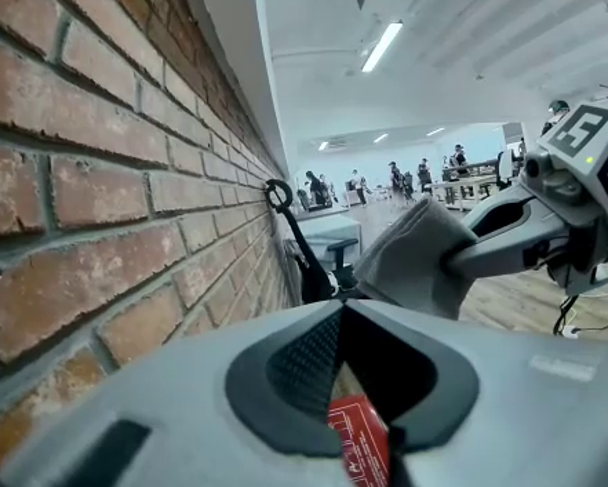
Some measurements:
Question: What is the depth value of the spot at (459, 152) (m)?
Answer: The spot at (459, 152) sits about 3.85 m away.

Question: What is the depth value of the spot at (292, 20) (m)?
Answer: The spot at (292, 20) sits about 1.66 m away.

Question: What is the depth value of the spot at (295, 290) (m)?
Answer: The spot at (295, 290) sits about 1.59 m away.

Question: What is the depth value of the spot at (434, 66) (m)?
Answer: The spot at (434, 66) sits about 2.77 m away.

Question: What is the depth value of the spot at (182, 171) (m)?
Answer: The spot at (182, 171) sits about 0.29 m away.

